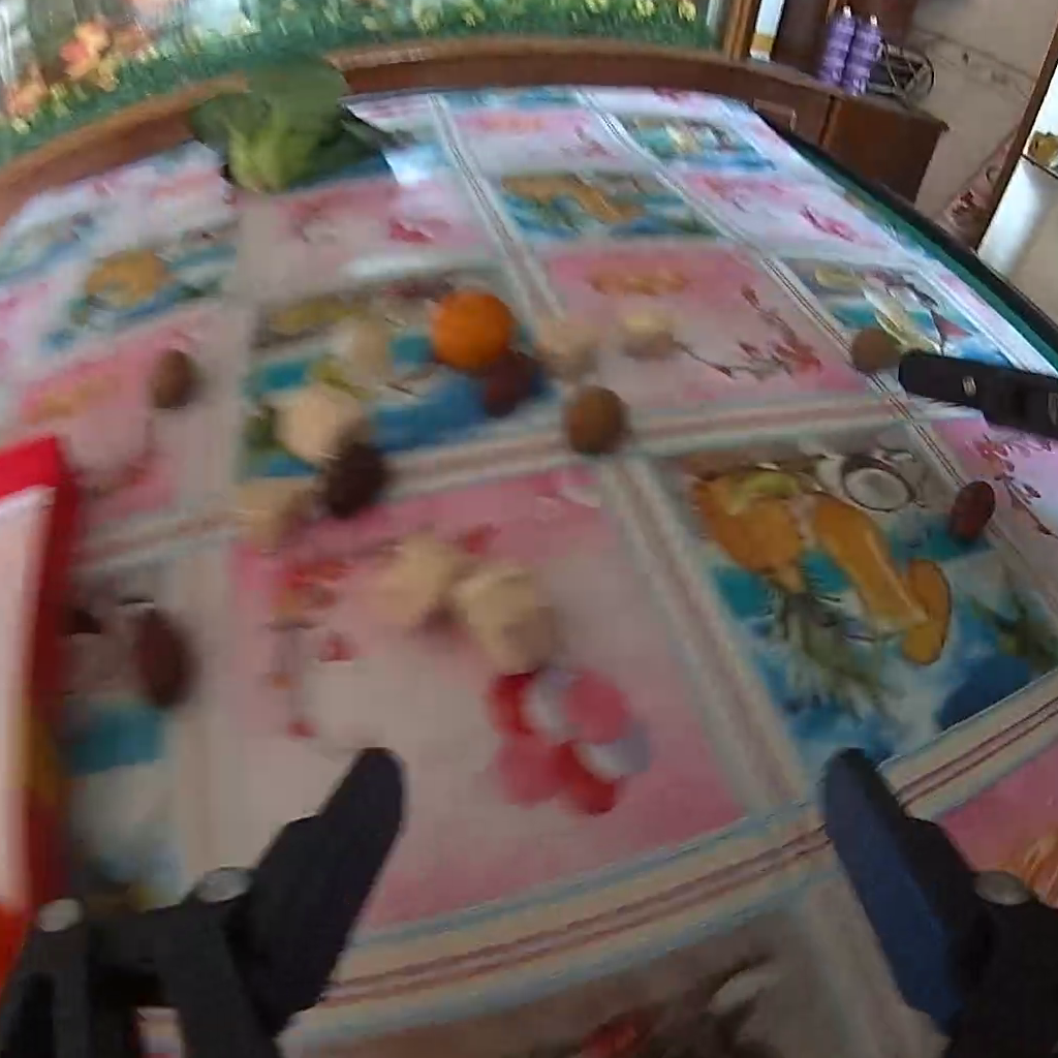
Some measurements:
the depth at the round brown fruit at x=594, y=419? Report lengths in cm. Answer in JSON. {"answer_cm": 20.2}
What's farther from the viewpoint: the table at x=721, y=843 or the orange? Answer in JSON. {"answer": "orange"}
What distance separates the small dark red fruit at x=971, y=509 from the camera? Report lengths in cm. Answer in JSON. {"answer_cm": 21.3}
Looking at the picture, what's the actual width of the round brown fruit at x=594, y=419? Report lengths in cm. Answer in JSON. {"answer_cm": 2.2}
